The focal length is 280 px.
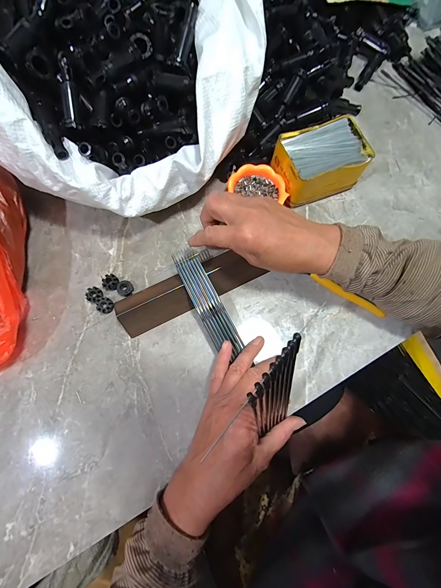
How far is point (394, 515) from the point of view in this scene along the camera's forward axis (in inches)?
8.90

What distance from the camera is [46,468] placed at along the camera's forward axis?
11.81 inches

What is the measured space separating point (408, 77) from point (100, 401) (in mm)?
693

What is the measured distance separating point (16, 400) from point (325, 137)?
49.2cm

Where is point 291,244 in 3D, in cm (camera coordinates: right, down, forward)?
(7.1, -5.0, 28.0)

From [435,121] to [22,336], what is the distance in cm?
68.9

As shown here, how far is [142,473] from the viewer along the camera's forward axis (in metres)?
0.30

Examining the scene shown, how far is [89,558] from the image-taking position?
1.610 ft

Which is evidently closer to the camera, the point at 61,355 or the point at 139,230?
the point at 61,355

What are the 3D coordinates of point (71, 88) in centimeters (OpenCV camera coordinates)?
(-15.3, -21.1, 28.8)

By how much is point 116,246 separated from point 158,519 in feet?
0.99

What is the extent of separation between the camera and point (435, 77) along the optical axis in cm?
46.8

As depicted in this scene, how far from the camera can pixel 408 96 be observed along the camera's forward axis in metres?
0.48

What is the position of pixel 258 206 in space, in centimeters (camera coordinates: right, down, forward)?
(3.8, -8.7, 28.1)

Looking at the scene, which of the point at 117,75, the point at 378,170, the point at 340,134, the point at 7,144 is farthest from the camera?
the point at 378,170

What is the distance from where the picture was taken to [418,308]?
0.977 ft

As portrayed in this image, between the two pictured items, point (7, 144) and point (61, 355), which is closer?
point (7, 144)

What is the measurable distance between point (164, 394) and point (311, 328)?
0.644 ft

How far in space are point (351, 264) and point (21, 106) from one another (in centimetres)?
35.0

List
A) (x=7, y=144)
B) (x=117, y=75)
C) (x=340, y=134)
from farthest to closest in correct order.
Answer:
(x=340, y=134) > (x=117, y=75) > (x=7, y=144)

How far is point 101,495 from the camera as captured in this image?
0.973ft

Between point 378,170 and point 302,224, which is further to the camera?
point 378,170

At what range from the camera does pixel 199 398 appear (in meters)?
0.33
